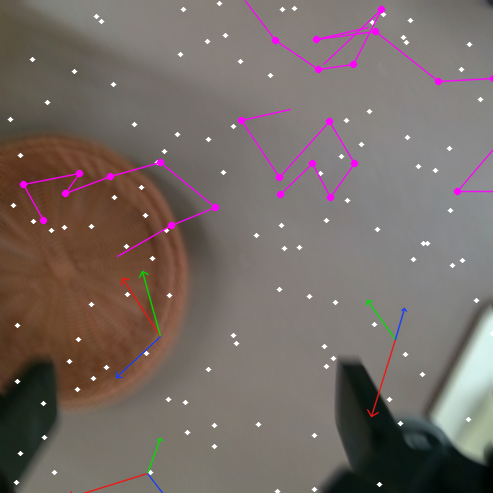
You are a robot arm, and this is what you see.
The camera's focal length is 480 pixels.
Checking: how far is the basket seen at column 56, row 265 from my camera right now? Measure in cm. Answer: 53.6cm
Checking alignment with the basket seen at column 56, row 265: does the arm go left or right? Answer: Left
